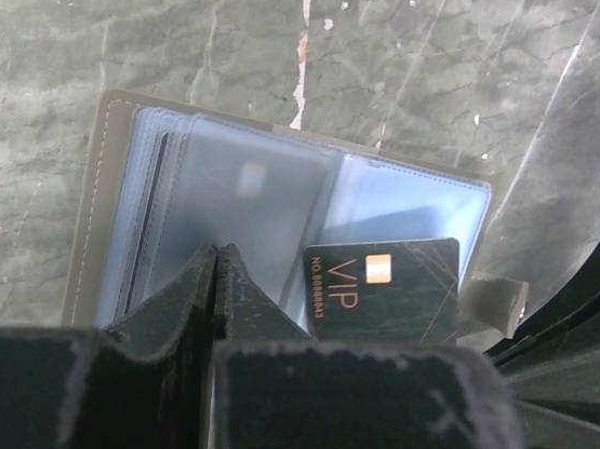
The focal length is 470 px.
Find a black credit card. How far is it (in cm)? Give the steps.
Position in the image: (381, 285)
Edges: (307, 290), (456, 290)
Size in the image = 456 - 307 = 149 px
Actual size ≈ 5.3 cm
Distance from the camera = focal length · actual size / size in the image = 470 · 5.3 / 149 = 16.7 cm
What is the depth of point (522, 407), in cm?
16.3
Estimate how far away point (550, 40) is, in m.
0.199
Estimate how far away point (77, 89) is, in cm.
14.0
